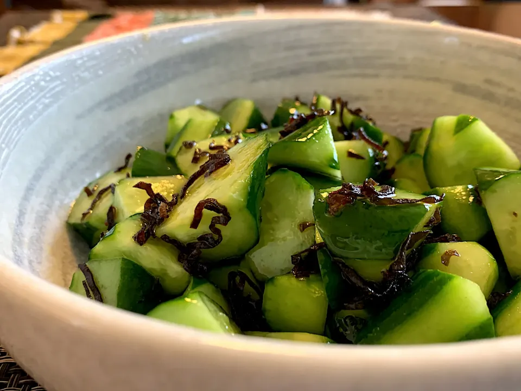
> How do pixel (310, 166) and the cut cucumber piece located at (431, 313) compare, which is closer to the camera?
the cut cucumber piece located at (431, 313)
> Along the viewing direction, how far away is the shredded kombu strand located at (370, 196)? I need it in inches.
7.4 inches
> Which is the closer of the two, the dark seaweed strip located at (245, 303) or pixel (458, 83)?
the dark seaweed strip located at (245, 303)
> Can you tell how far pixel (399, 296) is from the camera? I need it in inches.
7.2 inches
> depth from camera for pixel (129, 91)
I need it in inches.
11.1 inches
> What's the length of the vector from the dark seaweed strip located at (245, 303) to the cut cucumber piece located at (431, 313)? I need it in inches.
2.1 inches
